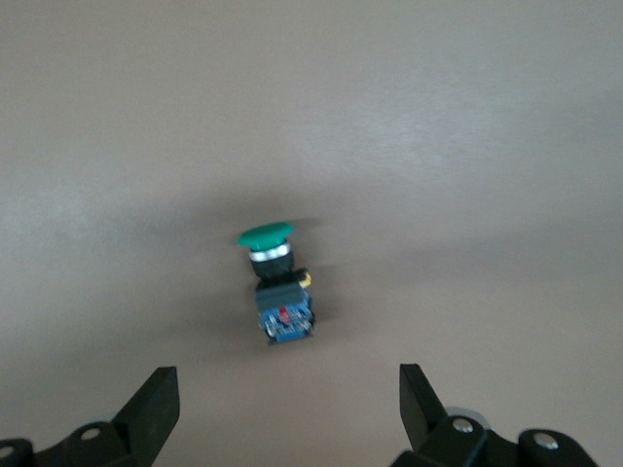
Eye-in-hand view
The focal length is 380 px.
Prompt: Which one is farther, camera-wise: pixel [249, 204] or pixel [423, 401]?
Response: pixel [249, 204]

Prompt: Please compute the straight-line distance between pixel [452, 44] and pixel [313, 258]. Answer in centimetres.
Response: 17.7 cm

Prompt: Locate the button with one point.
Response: [279, 283]

